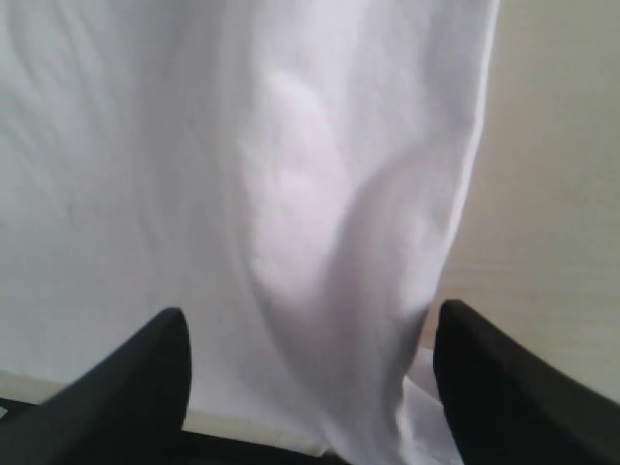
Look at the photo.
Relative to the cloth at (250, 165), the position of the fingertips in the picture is lower.
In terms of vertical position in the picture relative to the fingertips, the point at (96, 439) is further down.
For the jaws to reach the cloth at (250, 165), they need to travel 1.5 cm left, 4.6 cm up and 0.4 cm forward.
